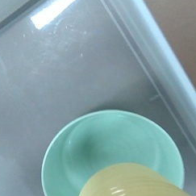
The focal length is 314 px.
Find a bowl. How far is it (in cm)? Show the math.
Pixel: (102, 155)
Edge pixels: (41, 174), (173, 141)
Size in pixels = √((173 - 41)² + (174 - 141)²) = 136 px
True size ≈ 12.0 cm
Depth = focal length · true size / size in pixels = 314 · 12.0 / 136 = 27.7 cm
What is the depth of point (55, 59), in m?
0.283
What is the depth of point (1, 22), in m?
0.274
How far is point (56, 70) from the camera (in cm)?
28.6
